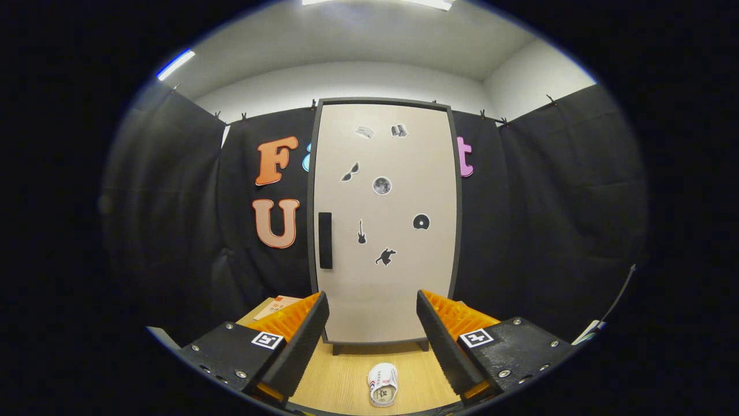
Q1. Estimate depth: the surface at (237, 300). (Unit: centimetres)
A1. 86.6 centimetres

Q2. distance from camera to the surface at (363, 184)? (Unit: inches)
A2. 17.0 inches

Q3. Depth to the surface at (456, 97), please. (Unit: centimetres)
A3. 125.2 centimetres

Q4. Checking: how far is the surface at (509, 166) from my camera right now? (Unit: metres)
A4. 1.030 metres

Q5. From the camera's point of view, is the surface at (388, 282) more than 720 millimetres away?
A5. no

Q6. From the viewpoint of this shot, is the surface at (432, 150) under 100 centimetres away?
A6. yes

